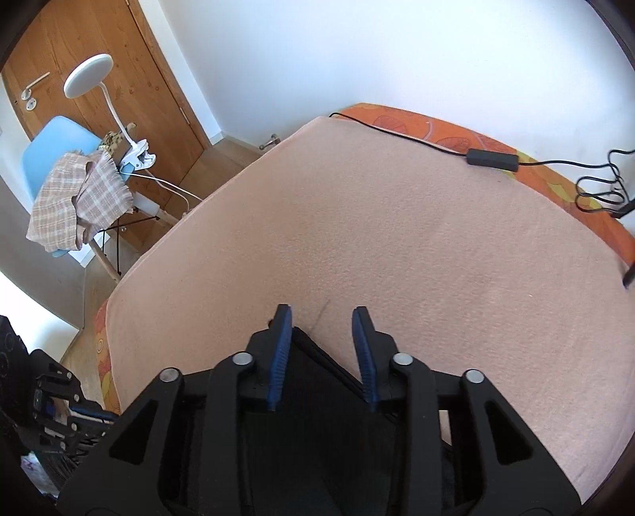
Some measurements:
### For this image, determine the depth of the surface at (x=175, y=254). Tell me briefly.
From where the picture was taken, the surface at (x=175, y=254) is about 0.292 m away.

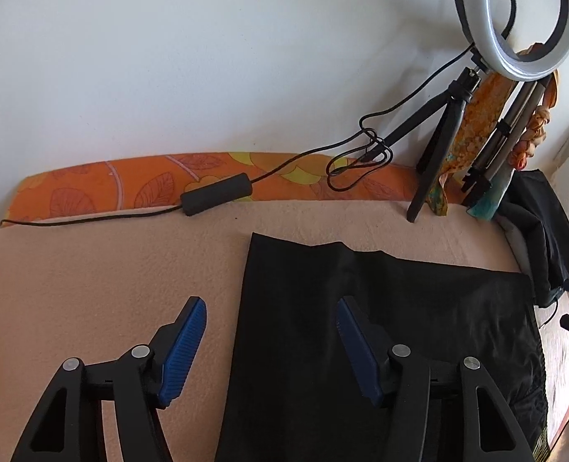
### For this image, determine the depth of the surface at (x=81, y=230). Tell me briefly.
From where the picture was taken, the surface at (x=81, y=230) is about 0.194 m away.

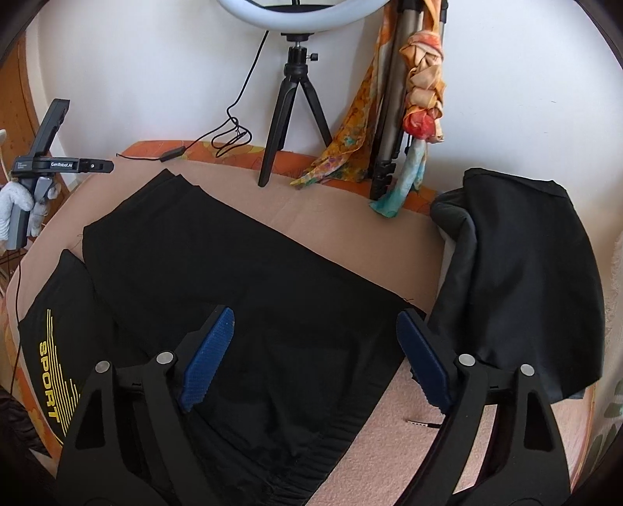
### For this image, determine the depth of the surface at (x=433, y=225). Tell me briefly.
From where the picture was taken, the surface at (x=433, y=225) is about 0.311 m away.

